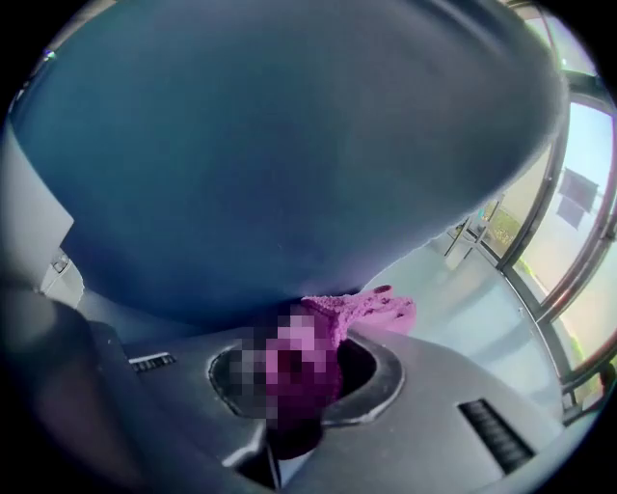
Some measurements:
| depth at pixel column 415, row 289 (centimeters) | 79 |
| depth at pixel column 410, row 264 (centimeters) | 98 |
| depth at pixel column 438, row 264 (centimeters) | 101 |
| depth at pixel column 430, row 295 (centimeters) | 76 |
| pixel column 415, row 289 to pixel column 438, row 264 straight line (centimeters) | 48 |
